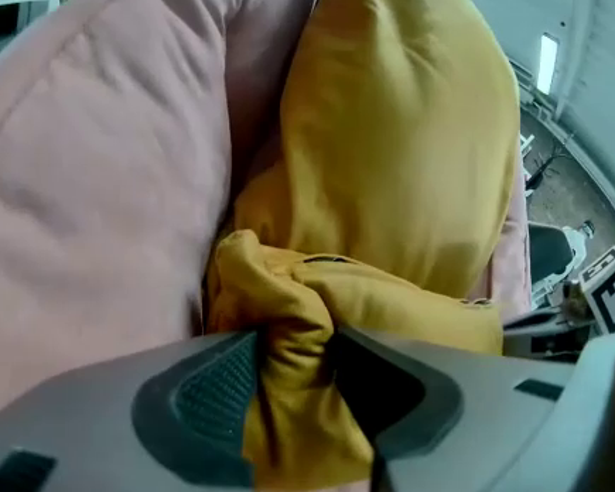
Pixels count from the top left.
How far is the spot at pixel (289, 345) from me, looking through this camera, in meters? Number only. 0.092
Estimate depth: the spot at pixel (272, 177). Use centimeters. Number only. 13.8
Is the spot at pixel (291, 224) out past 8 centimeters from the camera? Yes
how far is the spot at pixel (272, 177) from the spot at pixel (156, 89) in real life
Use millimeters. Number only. 86
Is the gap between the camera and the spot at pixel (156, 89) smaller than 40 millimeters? No
